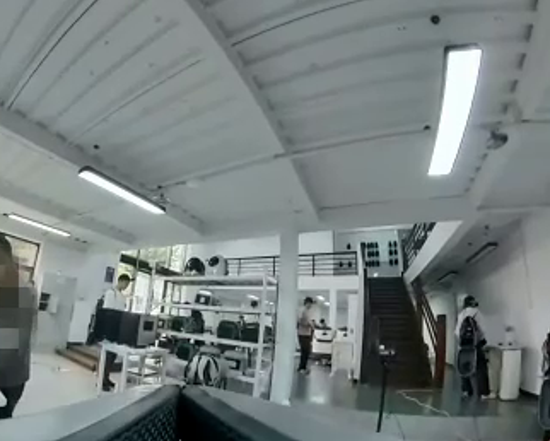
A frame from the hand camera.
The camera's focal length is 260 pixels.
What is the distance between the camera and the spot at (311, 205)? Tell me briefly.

Around 3.40 m.

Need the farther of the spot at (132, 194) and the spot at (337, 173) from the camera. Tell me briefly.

Probably the spot at (337, 173).

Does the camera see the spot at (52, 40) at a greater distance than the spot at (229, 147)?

no

